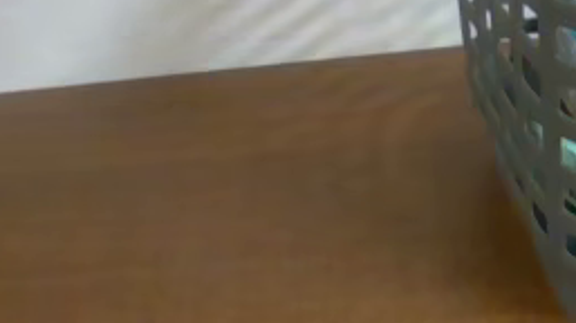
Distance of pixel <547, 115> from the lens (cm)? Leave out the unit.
28

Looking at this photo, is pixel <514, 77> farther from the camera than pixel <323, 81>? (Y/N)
N

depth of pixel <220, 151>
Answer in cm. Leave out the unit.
51

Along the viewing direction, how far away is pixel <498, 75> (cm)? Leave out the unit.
36

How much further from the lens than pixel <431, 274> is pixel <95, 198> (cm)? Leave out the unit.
10

